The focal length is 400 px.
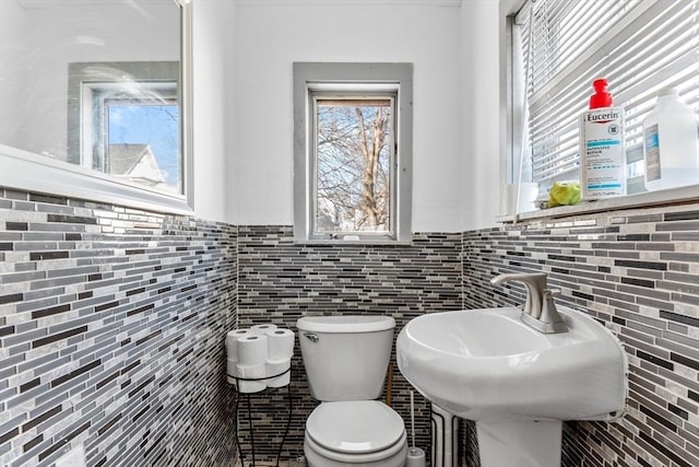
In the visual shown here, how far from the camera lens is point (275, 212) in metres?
1.95

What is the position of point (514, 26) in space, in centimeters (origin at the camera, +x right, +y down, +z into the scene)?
(62, -77, 148)

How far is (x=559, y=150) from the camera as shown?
1239mm

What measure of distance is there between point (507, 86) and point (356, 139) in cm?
82

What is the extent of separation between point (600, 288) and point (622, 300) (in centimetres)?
7

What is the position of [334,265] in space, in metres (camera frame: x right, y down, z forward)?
(-0.07, 0.15, 1.93)

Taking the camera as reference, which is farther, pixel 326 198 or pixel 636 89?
pixel 326 198

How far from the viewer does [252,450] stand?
178cm

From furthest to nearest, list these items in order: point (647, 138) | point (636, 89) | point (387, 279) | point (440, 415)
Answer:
point (387, 279) > point (440, 415) > point (636, 89) > point (647, 138)

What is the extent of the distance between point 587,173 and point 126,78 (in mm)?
1117

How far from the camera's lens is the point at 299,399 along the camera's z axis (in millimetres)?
1911

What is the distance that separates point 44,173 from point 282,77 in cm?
143

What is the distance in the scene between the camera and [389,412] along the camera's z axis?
1521 mm

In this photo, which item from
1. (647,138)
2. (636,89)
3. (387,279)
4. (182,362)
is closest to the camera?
(647,138)

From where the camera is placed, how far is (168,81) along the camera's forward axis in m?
1.23

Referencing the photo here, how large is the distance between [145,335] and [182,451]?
487 mm

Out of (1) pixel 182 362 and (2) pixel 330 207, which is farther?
(2) pixel 330 207

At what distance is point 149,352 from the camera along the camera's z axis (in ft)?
3.56

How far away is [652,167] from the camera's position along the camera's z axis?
2.43 ft

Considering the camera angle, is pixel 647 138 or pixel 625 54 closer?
pixel 647 138

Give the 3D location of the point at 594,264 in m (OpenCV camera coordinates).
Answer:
(0.55, 0.07, 0.89)

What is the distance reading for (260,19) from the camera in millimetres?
1939

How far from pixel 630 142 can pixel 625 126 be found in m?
0.04
